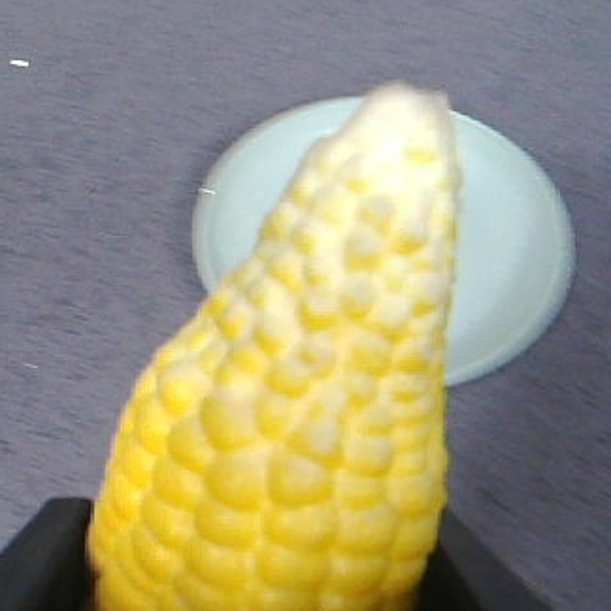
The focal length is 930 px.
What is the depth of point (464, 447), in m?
0.464
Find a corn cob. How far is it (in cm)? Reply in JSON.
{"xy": [263, 532], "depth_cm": 9.3}
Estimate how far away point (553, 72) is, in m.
0.604
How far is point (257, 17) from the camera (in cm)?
63.6
